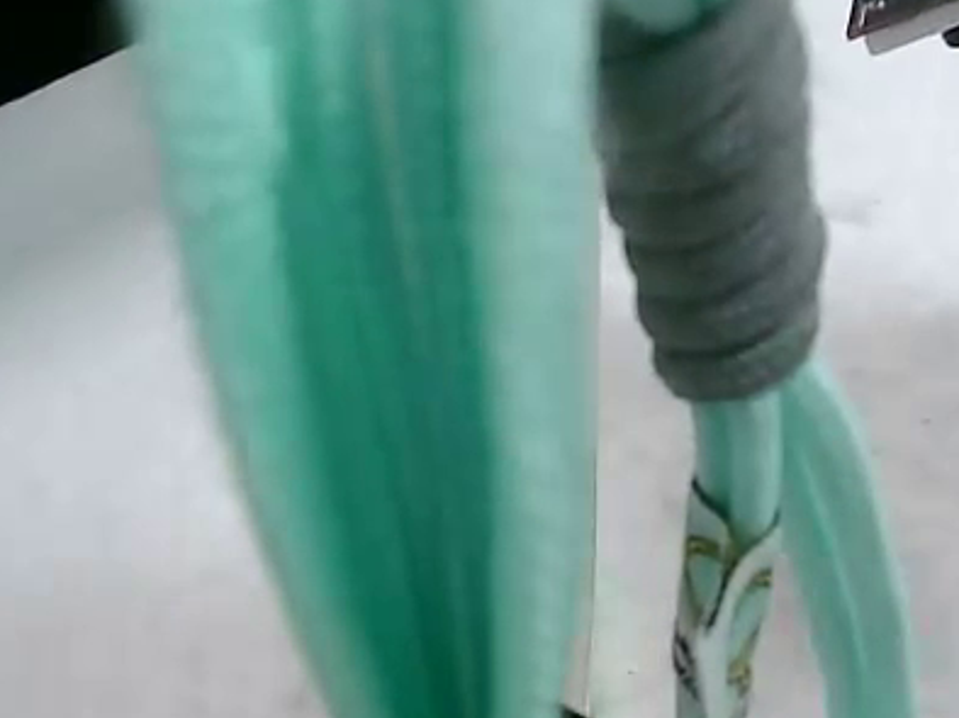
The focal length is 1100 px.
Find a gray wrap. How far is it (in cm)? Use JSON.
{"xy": [702, 139], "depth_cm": 9.7}
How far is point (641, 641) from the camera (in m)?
0.265
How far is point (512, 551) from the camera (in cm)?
10.0
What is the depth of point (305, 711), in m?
0.267
